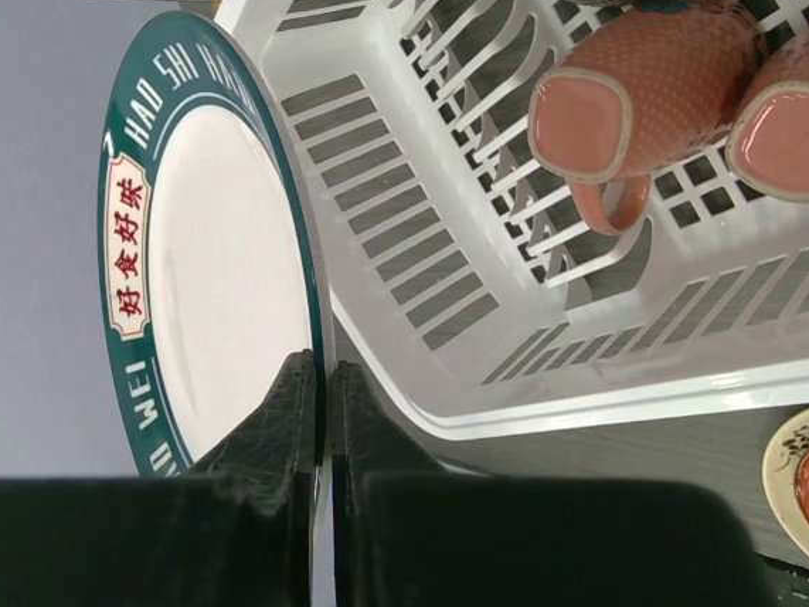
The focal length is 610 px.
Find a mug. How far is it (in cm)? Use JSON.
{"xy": [638, 99], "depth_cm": 25.1}
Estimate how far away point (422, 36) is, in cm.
44.6
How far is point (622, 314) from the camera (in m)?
0.37
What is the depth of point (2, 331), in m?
0.67
